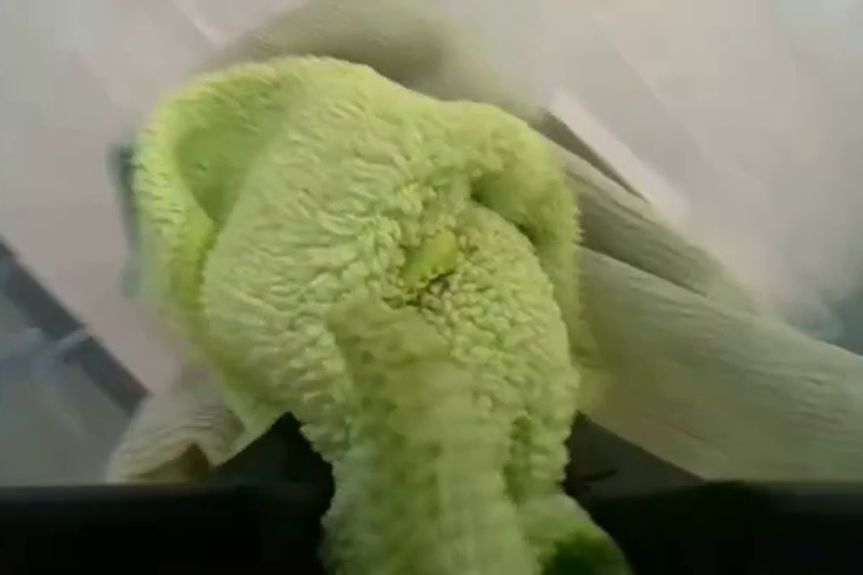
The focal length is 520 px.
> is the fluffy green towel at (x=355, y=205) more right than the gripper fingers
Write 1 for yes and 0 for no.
0
